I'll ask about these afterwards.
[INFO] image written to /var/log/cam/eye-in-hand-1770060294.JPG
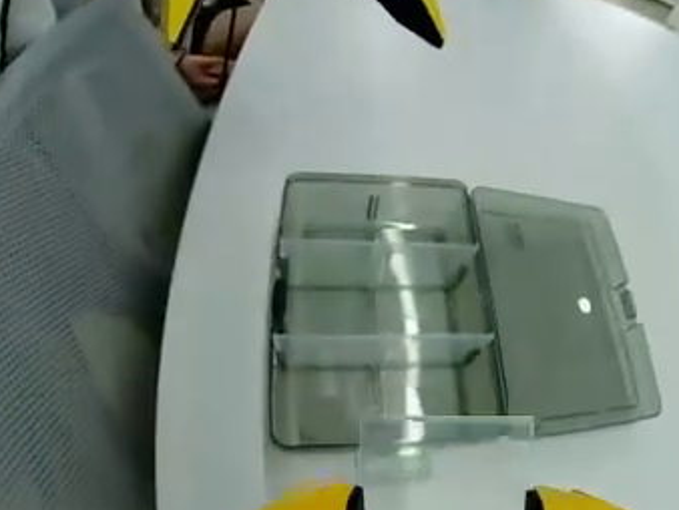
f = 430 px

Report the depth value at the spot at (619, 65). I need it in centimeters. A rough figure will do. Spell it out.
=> Forty-eight centimetres
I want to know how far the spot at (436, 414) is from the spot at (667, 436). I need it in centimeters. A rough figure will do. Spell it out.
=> Eighteen centimetres
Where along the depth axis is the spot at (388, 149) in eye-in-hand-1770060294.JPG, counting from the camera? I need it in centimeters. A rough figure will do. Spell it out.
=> Thirty-four centimetres
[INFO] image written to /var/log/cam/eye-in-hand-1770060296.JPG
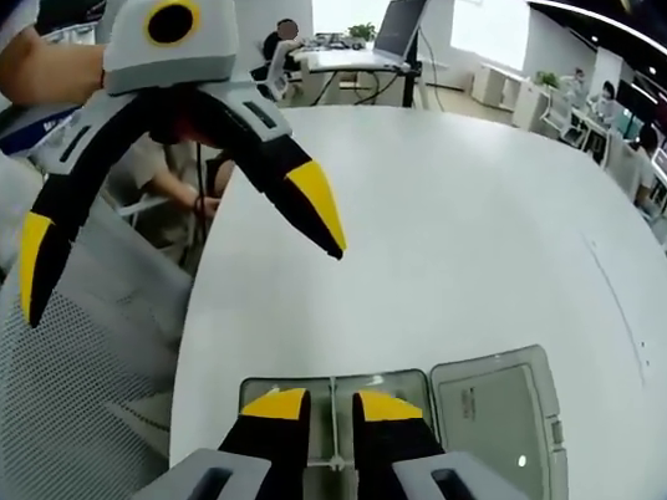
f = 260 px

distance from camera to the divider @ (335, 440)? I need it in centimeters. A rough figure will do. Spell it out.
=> Fifteen centimetres
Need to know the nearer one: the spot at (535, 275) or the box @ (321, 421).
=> The box @ (321, 421)
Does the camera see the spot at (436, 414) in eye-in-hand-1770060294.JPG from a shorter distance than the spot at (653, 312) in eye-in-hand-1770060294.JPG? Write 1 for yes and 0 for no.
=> 1
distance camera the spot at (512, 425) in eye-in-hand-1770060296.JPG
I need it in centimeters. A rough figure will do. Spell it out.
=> Thirteen centimetres
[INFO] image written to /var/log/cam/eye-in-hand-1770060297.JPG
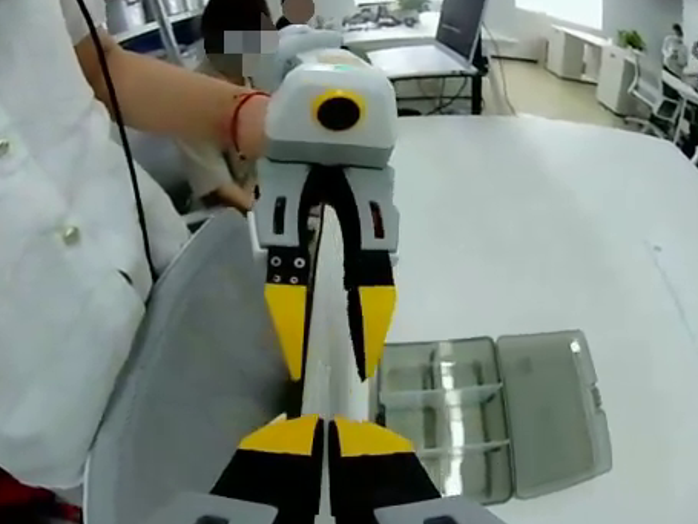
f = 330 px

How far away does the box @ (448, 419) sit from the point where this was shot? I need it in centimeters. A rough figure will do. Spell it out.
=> Twenty-eight centimetres
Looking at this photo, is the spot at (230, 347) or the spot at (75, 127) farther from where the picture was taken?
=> The spot at (230, 347)
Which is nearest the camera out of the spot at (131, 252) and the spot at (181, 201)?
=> The spot at (131, 252)
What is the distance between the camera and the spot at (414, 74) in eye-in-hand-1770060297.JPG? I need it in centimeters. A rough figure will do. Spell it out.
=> Seventy centimetres
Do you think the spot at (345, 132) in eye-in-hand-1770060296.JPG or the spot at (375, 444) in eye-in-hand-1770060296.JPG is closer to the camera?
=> The spot at (375, 444) in eye-in-hand-1770060296.JPG
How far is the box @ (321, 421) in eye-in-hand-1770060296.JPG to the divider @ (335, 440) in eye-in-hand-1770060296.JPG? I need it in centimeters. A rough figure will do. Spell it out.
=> Two centimetres
